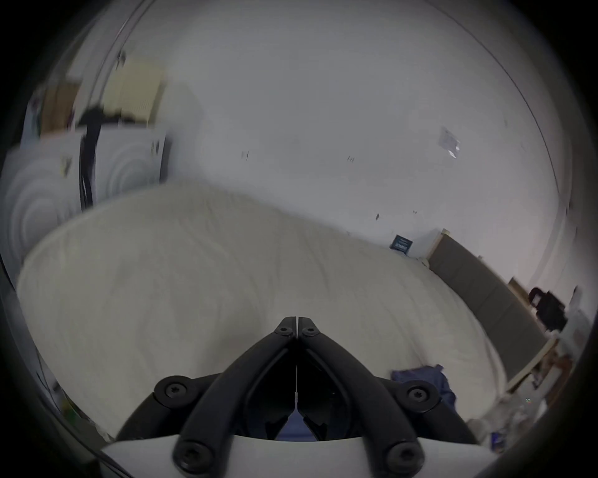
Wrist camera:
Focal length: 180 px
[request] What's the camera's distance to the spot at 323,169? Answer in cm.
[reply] 103.4cm
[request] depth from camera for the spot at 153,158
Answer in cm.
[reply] 81.3cm
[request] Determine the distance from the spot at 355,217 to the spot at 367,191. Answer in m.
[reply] 0.199m
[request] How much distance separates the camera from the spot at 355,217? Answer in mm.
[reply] 1155mm
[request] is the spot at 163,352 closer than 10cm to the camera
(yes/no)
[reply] no
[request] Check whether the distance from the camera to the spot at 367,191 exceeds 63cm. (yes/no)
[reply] yes
